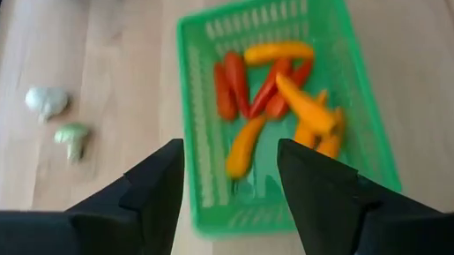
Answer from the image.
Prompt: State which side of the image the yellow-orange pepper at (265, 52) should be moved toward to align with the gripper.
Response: left

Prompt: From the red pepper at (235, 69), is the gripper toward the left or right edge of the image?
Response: left

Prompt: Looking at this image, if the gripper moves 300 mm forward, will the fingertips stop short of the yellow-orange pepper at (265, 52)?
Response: nope

